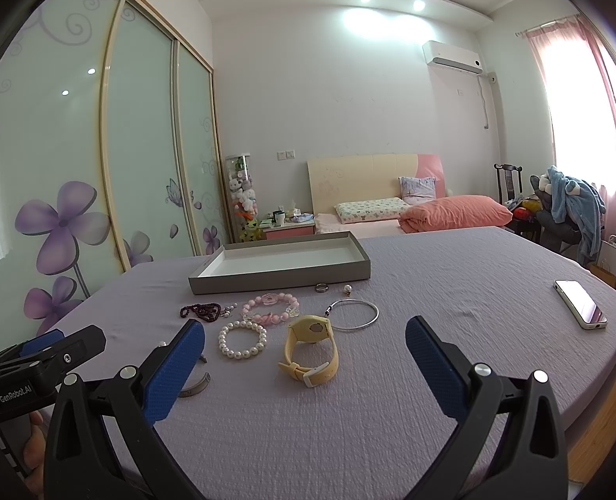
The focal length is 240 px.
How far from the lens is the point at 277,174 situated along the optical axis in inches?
94.11

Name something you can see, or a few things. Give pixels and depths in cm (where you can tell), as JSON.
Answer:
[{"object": "ring", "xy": [320, 288]}, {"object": "bed", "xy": [368, 221], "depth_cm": 202.1}, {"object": "phone", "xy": [581, 303]}, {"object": "grey tray", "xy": [280, 279], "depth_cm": 40.5}, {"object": "air conditioner", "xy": [453, 58]}, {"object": "lilac worktop", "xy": [443, 278], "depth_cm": 37.0}]

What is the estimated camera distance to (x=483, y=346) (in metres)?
0.204

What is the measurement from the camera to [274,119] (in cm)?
221.9

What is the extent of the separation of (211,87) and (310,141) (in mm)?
1256

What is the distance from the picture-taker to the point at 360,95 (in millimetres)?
2156

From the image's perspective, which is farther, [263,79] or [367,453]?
[263,79]

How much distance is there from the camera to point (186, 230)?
1579 millimetres

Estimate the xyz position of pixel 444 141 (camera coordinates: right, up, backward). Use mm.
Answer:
(1591, 1264, -2298)

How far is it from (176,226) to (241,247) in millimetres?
1108

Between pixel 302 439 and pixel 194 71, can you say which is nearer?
pixel 302 439

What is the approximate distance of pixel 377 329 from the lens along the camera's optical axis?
278 millimetres

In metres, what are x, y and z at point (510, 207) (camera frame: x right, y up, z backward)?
(2.045, 0.428, -1.774)

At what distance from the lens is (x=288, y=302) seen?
1.194 feet

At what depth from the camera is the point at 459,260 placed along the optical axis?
42.4cm

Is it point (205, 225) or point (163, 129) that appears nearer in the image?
point (163, 129)

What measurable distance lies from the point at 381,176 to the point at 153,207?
2.080 meters

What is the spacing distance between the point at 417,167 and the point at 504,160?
1489 mm
